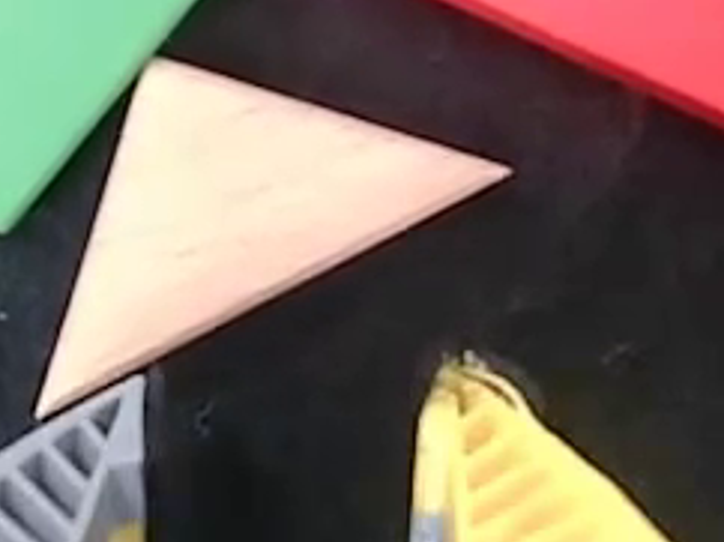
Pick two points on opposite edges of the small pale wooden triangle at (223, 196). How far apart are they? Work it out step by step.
True span ≈ 2.4 cm
Edge pixels: (154, 61), (275, 295)
Span in the image = sqrt((275 - 154)^2 + (295 - 61)^2) = 263 px
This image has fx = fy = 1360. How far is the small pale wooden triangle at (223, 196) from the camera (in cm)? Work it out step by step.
Distance from the camera = focal length * true span / span in the image = 1360 * 2.4 / 263 = 12.4 cm
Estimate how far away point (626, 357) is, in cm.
13.2
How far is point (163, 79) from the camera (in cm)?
12.3
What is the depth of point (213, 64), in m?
0.131
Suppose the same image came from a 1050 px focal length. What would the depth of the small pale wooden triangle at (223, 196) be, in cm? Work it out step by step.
Distance from the camera = focal length * true span / span in the image = 1050 * 2.4 / 263 = 9.6 cm
